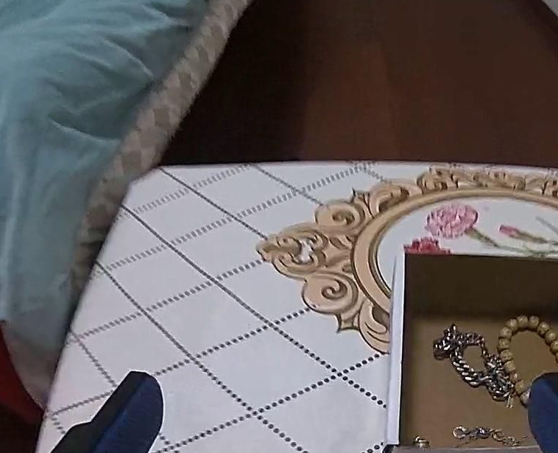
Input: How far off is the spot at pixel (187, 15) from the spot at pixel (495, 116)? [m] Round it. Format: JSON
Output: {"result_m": 0.93}
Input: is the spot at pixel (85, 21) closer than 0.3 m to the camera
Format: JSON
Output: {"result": false}
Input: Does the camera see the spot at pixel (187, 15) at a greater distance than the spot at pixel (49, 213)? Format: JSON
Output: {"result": true}
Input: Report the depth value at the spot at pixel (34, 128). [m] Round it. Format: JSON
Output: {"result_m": 0.34}
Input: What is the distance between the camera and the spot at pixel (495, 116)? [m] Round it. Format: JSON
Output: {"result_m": 1.15}
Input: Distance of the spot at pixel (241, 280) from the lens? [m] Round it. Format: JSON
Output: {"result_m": 0.36}
